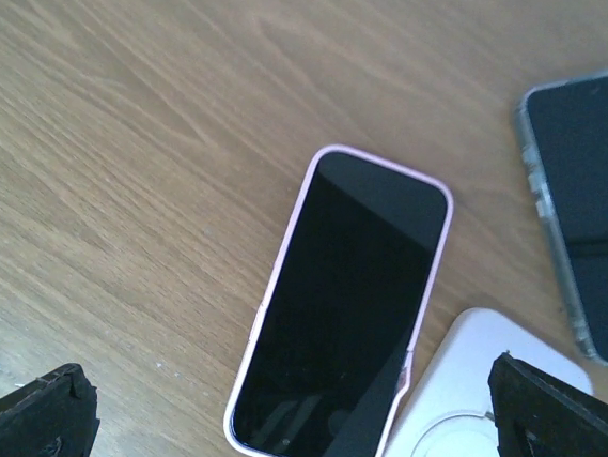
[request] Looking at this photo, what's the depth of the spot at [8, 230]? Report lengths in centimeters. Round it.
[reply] 20 centimeters
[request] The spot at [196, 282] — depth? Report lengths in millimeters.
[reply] 202 millimeters
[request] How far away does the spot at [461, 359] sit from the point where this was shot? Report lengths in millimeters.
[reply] 201 millimeters
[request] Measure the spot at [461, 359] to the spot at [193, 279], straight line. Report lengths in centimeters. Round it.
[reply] 13 centimeters
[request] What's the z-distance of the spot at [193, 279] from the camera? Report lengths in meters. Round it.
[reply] 0.20 meters
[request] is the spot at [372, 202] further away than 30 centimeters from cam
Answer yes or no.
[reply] No
